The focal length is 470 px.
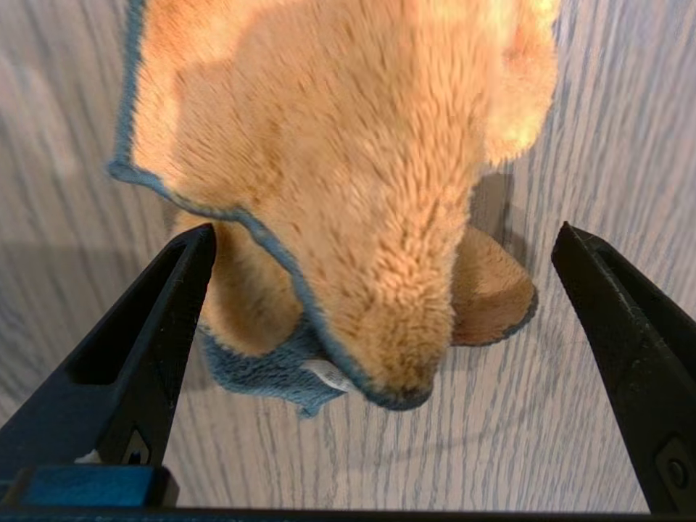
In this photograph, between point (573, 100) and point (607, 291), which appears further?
point (573, 100)

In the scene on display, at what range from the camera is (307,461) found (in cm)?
21.6

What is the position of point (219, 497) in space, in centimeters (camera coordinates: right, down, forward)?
(-6.1, 11.2, 21.8)

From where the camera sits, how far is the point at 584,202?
0.154m

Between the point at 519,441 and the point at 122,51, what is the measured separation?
230 mm

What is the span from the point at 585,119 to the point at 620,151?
18 mm

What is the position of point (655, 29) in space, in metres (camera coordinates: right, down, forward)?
(0.090, -0.068, 0.134)

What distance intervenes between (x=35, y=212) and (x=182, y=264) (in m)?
0.077

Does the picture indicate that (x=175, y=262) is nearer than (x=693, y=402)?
No

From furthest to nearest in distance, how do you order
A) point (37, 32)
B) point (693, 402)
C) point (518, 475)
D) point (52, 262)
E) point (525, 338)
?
point (518, 475), point (525, 338), point (52, 262), point (37, 32), point (693, 402)

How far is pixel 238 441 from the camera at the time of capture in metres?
0.204

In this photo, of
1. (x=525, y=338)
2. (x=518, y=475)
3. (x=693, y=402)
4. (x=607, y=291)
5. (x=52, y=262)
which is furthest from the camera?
(x=518, y=475)

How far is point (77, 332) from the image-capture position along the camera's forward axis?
0.548ft

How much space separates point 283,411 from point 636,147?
0.543 feet

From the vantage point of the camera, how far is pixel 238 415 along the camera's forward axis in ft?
0.646

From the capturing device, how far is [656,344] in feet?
0.271

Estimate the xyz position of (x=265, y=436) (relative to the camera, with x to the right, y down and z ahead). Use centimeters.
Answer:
(-3.7, 7.7, 20.5)

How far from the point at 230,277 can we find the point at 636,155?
134 millimetres

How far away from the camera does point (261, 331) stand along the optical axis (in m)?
0.123

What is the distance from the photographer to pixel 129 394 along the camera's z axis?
73 millimetres

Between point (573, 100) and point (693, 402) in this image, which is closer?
point (693, 402)

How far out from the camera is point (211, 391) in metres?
0.188

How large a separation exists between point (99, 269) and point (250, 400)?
79 millimetres
